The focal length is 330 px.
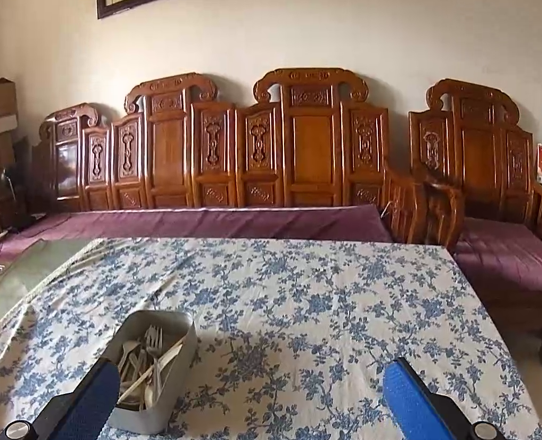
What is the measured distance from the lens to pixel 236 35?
4.660ft

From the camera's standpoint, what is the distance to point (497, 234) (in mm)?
1109

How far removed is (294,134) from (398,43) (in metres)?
0.699

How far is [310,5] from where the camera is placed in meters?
1.316

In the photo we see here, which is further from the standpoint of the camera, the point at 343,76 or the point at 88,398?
the point at 343,76

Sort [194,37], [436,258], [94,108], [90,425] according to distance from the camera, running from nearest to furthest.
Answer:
[90,425] → [436,258] → [194,37] → [94,108]

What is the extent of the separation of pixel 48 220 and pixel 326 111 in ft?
5.306

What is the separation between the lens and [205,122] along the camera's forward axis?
152.0 cm

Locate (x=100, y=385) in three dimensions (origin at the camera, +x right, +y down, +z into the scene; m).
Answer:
(-0.053, 0.050, 0.082)

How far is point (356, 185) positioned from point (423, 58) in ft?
2.412

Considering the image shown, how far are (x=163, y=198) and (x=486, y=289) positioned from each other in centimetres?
147.1

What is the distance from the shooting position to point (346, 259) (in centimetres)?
76.6

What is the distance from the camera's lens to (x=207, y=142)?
1.534 m

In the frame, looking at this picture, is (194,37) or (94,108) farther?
(94,108)

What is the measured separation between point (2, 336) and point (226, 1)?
164.0 cm

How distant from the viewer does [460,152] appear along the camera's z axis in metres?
1.330

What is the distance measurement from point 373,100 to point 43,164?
195.3 cm

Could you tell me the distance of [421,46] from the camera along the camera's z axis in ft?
4.225

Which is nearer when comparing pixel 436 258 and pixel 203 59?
pixel 436 258

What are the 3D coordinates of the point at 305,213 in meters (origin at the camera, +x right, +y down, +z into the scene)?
(0.145, -0.028, 1.378)

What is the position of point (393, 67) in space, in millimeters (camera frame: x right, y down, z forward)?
(579, -738, 1351)

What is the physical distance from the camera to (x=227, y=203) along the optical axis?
1.559 metres

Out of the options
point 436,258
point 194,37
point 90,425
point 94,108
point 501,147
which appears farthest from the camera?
point 94,108
